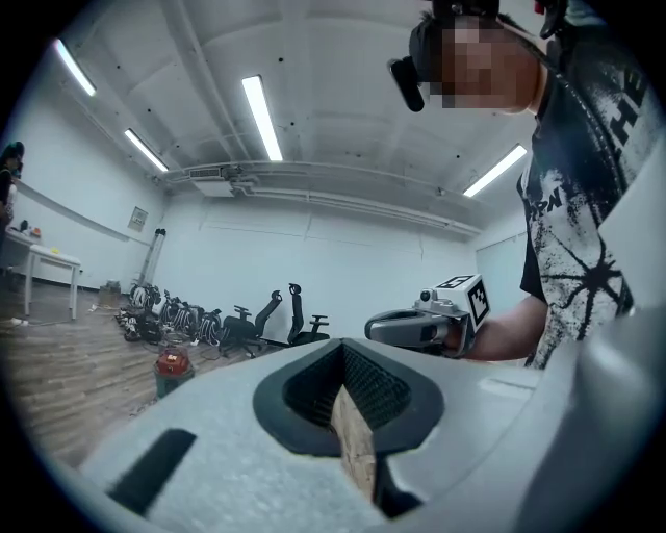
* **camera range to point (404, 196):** 3069 mm
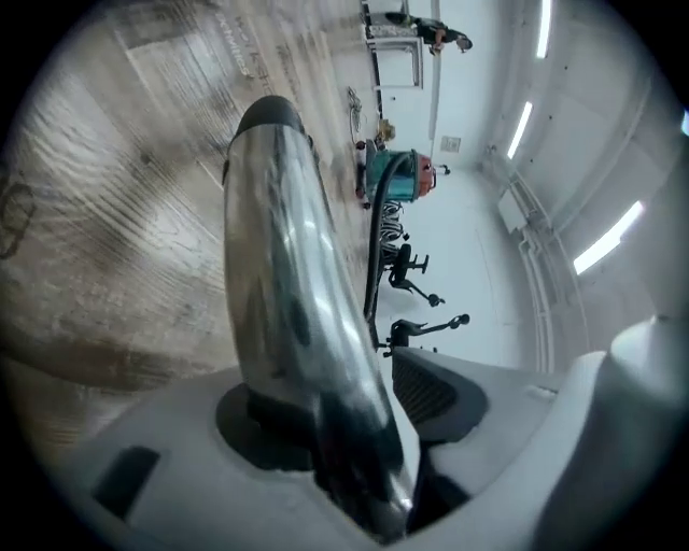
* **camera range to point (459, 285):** 2422 mm
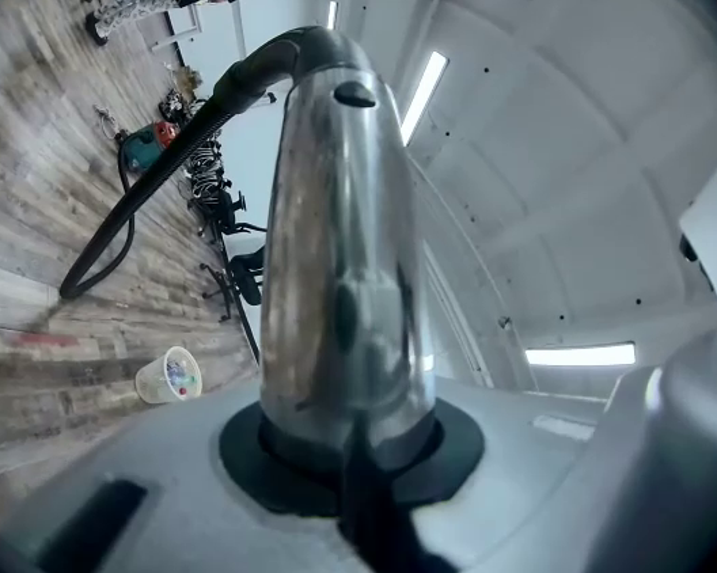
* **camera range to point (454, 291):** 3141 mm
